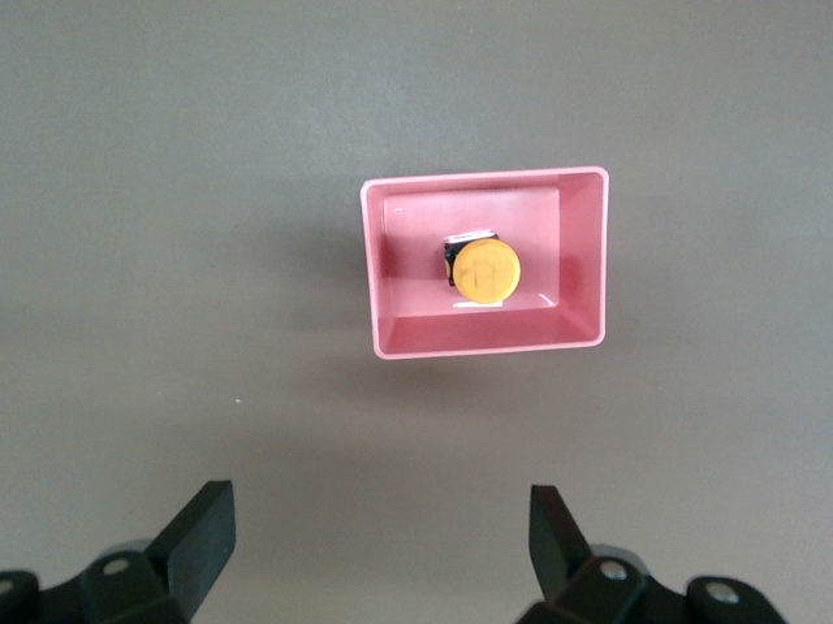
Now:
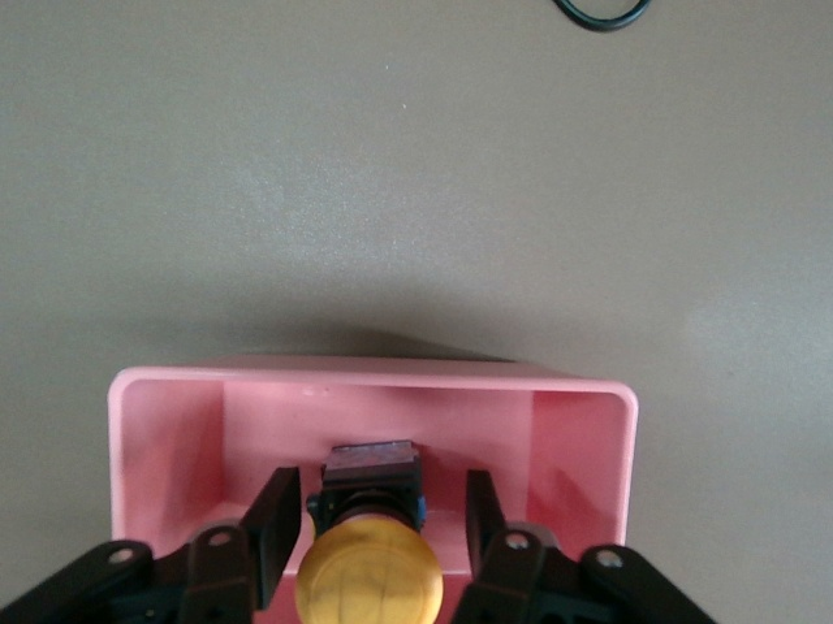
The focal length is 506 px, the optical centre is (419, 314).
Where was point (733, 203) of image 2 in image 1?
[679, 67]
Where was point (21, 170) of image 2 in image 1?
[260, 97]
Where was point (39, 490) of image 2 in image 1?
[289, 279]
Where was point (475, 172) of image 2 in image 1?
[516, 66]
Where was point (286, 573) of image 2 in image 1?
[426, 315]
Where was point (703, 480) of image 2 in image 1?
[666, 245]
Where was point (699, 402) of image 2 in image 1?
[662, 197]
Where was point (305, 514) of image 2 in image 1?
[434, 280]
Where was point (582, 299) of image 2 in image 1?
[585, 139]
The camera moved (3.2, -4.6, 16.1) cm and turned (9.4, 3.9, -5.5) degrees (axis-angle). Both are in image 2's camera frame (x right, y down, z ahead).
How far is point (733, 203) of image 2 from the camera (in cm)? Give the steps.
Same point in image 1: (679, 67)
Lens distortion: small
Corrected for the turn = (679, 67) rotated by (-9.4, -3.9, 5.5) degrees = (640, 190)
Shift in x = 640 − 733 = -93 px
Pixels from centre = 640 − 419 = 221 px
Depth = (focal length × move right − pixels from centre × move ahead) ÷ shift = (506 × 3.2 − 221 × 16.1) ÷ (-93) = (1619.2 − 3558.1) ÷ (-93) = -1938.9 ÷ (-93) = 20.8 cm
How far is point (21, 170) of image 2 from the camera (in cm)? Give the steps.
Same point in image 1: (260, 97)
Lens distortion: small
Corrected for the turn = (260, 97) rotated by (-9.4, -3.9, 5.5) degrees = (249, 171)
Shift in x = 249 − 21 = 228 px
Pixels from centre = 249 − 419 = -170 px
Depth = (focal length × move right − pixels from centre × move ahead) ÷ shift = (506 × 3.2 − (-170) × 16.1) ÷ 228 = (1619.2 − (-2737)) ÷ 228 = 4356.2 ÷ 228 = 19.1 cm
